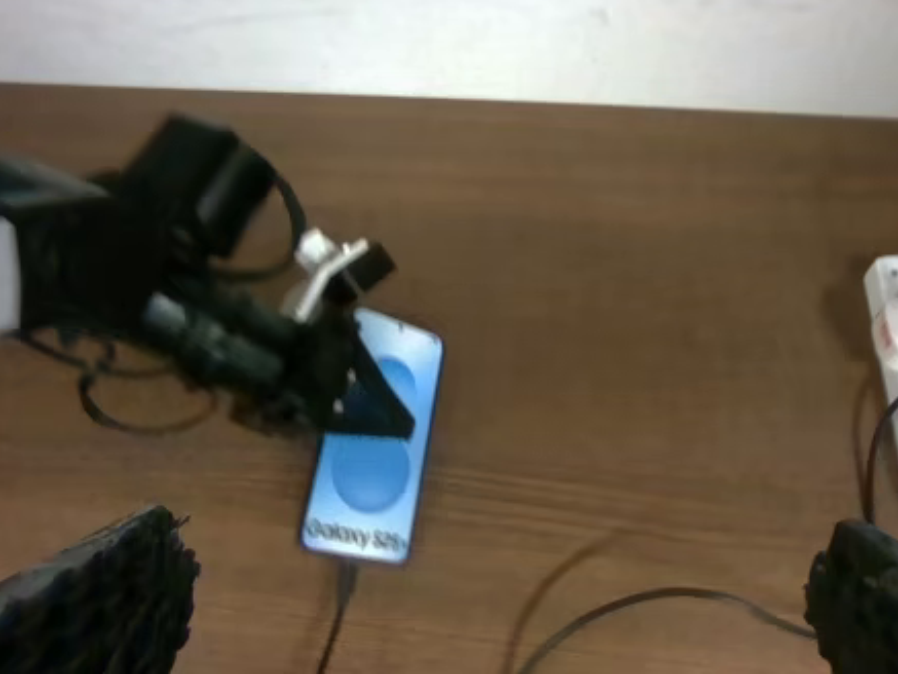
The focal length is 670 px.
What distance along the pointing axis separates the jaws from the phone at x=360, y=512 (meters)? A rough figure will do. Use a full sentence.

To be level with the phone at x=360, y=512, the gripper must still advance 0.26 m.

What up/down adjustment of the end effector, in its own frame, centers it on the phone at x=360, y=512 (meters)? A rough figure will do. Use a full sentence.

The gripper's vertical error to the phone at x=360, y=512, expressed in its own frame, is 0.23 m down.

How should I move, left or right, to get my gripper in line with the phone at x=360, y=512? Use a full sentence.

To grasp the phone at x=360, y=512, the jaws have to slide left.

